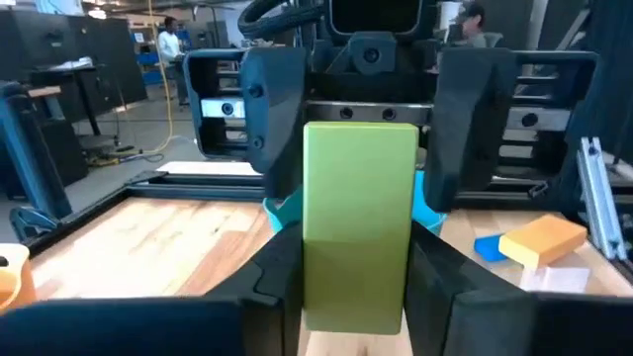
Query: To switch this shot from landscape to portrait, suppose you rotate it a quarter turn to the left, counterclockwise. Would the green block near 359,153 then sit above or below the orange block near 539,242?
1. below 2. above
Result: 1
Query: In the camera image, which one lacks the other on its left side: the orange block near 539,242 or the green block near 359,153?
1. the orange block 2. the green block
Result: 2
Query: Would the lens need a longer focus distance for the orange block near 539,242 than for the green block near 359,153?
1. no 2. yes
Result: 2
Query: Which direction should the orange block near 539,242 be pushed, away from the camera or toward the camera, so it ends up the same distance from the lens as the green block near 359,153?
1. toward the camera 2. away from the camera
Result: 1
